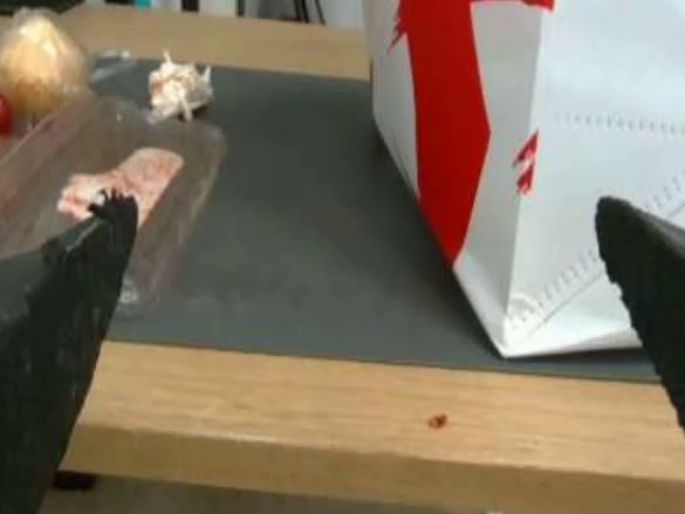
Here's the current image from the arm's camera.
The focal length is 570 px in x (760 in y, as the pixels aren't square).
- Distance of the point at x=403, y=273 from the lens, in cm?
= 36.4
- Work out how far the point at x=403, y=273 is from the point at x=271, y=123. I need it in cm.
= 21.8
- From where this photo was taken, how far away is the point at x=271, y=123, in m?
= 0.526
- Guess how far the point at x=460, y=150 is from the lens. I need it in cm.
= 30.4
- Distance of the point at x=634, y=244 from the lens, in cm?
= 11.5
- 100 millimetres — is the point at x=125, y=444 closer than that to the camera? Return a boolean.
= False
